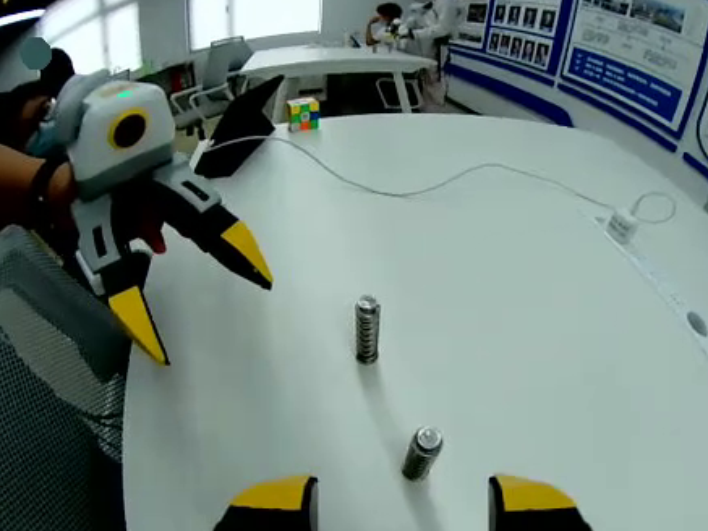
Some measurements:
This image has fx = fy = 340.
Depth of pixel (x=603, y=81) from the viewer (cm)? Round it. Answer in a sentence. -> Pixel (x=603, y=81) lies at roughly 169 centimetres from the camera.
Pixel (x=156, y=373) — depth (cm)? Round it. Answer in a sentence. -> The camera sees pixel (x=156, y=373) at a depth of 23 centimetres.
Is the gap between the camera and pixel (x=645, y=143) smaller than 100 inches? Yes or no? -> Yes.
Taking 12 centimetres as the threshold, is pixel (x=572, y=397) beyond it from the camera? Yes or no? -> Yes.
